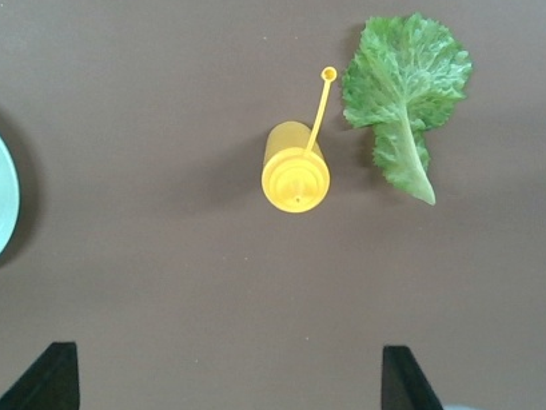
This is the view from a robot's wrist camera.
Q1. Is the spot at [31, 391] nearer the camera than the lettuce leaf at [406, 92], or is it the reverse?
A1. the spot at [31, 391]

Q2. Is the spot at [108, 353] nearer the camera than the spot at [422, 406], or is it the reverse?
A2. the spot at [422, 406]

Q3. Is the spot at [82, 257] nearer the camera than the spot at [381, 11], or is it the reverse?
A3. the spot at [381, 11]

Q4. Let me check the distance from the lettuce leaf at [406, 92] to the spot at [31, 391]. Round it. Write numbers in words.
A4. sixteen inches

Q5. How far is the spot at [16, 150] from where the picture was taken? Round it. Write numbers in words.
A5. twenty inches

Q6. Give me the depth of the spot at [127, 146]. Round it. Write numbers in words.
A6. twenty inches

